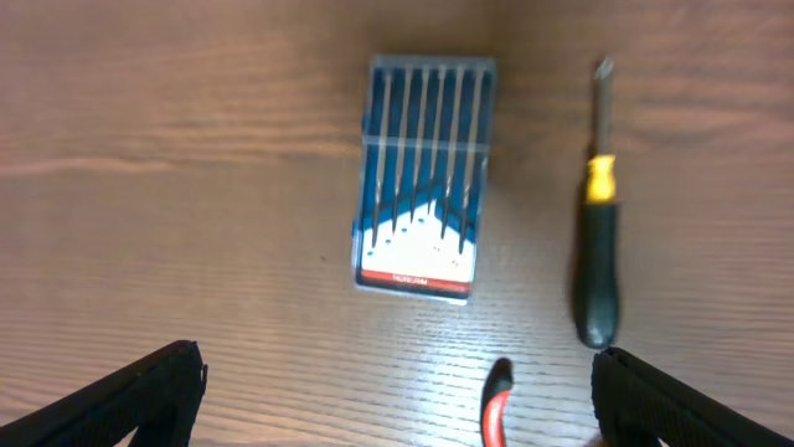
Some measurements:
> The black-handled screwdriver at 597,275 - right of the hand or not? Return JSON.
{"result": true}
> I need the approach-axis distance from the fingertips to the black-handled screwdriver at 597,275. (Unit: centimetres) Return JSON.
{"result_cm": 10.7}
